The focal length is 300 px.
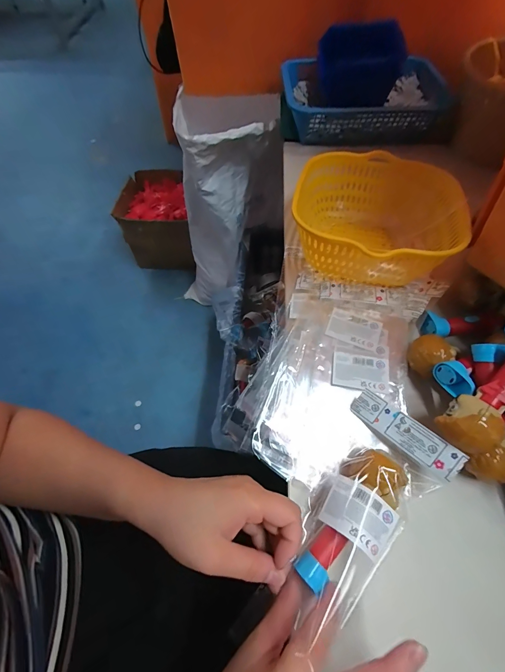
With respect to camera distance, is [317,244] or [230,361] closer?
[317,244]

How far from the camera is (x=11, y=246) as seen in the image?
1387mm

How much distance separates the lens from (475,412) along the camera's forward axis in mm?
243

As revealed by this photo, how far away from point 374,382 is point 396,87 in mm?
602

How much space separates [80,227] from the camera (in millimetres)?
1525

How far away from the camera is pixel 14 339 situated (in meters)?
1.221

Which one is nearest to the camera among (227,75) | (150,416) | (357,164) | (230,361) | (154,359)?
(357,164)

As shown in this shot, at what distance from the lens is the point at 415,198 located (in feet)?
1.259

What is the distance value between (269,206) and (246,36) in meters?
0.376

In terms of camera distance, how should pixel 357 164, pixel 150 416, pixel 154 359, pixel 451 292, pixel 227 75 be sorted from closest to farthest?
pixel 451 292 → pixel 357 164 → pixel 227 75 → pixel 150 416 → pixel 154 359

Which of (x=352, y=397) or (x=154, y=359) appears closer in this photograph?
(x=352, y=397)

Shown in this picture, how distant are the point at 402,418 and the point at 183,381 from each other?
93.8 cm

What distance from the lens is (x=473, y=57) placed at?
478mm

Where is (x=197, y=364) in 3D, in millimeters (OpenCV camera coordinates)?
(-211, 110, 1146)

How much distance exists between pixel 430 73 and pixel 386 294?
493 millimetres

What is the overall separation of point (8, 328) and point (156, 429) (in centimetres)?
81.5

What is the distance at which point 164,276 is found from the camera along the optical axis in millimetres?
1341

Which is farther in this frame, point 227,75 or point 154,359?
point 154,359

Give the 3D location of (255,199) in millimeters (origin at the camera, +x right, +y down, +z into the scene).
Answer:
(9, -395, 858)

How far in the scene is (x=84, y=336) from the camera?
128.2 centimetres

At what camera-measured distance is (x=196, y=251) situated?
1.025 metres

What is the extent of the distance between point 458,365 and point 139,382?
1079mm

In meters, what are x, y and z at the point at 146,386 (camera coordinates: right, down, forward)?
(-0.406, 0.192, 1.132)
